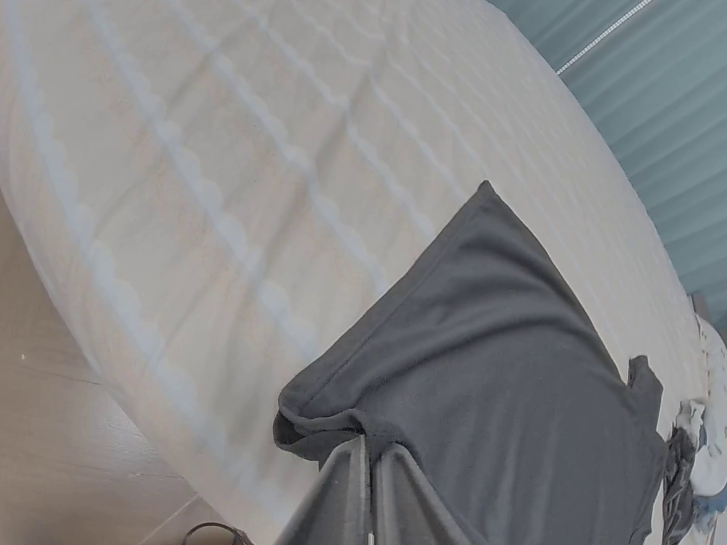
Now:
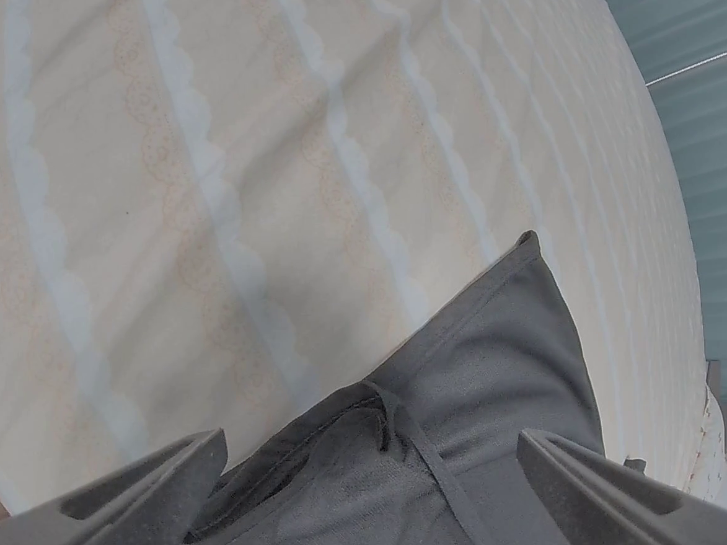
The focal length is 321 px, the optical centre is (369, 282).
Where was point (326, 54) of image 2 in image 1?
[334, 93]
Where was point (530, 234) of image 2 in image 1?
[485, 182]
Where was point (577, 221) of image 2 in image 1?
[518, 176]
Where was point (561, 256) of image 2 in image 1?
[512, 199]
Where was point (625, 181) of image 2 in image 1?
[550, 147]
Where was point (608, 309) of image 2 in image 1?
[563, 235]
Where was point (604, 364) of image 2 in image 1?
[575, 275]
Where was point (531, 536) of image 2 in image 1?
[568, 405]
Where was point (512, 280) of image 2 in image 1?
[481, 209]
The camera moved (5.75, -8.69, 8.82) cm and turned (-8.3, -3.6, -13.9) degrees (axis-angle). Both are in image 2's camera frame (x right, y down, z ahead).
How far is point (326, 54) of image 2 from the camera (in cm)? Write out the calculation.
In image 1: (334, 93)
Lens distortion: too large to triangulate
Estimated depth ≈ 16.3 cm
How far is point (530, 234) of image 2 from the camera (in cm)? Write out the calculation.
In image 1: (485, 182)
Lens distortion: too large to triangulate
Estimated depth ≈ 23.0 cm
